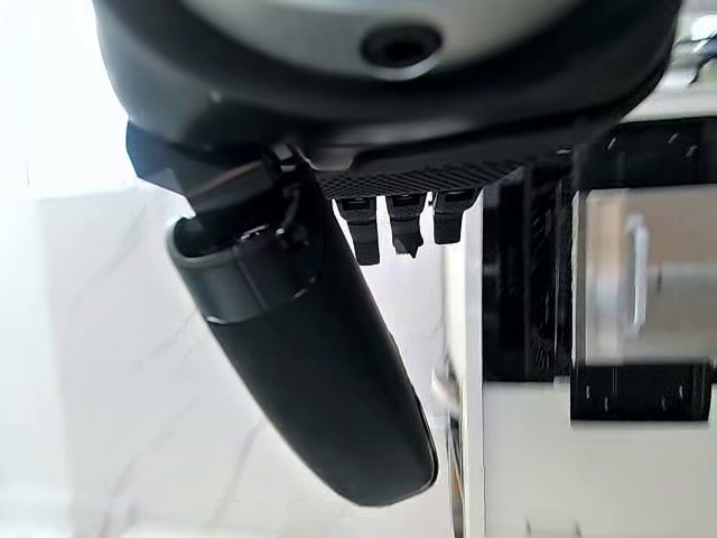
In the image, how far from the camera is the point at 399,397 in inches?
3.28

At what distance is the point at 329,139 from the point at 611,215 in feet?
2.284

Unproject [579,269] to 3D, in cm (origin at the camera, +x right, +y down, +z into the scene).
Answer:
(39.3, -1.7, 60.1)

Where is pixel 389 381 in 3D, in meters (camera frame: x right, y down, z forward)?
(0.007, 0.025, 0.080)

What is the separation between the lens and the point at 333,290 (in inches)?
2.80

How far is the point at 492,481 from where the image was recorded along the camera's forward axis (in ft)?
2.917

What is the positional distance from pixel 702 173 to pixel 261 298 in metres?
0.810

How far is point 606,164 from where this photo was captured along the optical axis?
594mm

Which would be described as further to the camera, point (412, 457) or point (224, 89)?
point (412, 457)

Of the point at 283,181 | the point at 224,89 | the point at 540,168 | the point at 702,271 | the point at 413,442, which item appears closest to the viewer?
the point at 224,89

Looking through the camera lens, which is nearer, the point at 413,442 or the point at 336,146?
the point at 336,146

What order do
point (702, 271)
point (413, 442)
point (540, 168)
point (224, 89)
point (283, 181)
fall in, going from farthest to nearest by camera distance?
point (540, 168) > point (702, 271) > point (413, 442) > point (283, 181) > point (224, 89)

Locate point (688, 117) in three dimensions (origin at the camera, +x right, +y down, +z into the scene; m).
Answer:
(0.570, -0.281, 0.574)

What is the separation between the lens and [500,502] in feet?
2.921

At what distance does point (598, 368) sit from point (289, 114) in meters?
0.740

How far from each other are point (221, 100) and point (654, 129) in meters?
0.788

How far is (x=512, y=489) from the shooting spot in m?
0.883

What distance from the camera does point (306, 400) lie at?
0.076 metres

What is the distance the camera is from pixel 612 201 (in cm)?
58.8

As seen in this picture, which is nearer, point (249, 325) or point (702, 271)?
point (249, 325)

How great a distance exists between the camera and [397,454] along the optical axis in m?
0.089

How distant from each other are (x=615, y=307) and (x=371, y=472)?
676 millimetres

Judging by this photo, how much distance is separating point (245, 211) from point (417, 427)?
7.0 cm
